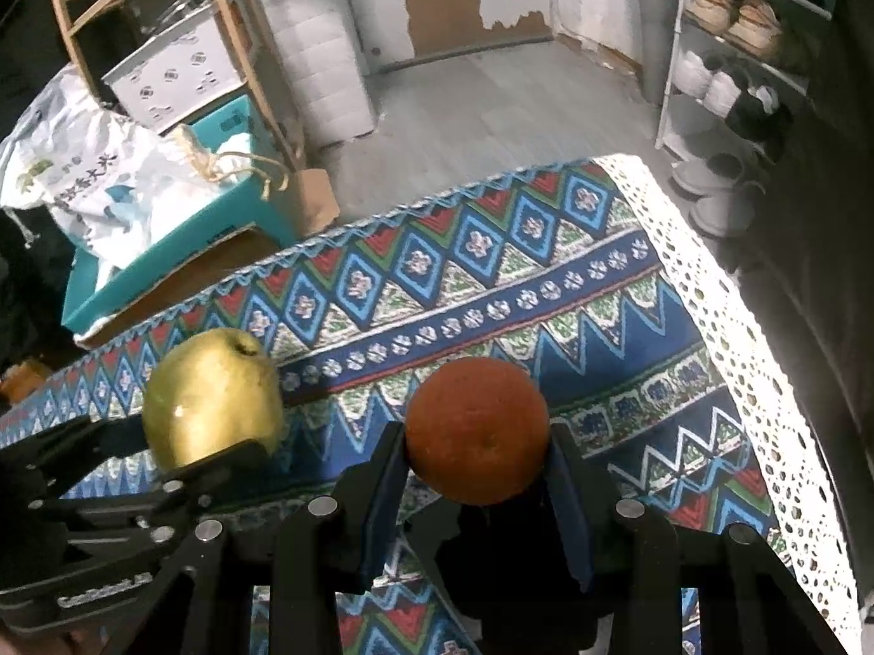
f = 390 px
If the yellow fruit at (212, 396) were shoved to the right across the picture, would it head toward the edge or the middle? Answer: The middle.
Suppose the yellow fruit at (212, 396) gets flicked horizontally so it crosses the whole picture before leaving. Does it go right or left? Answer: Right.
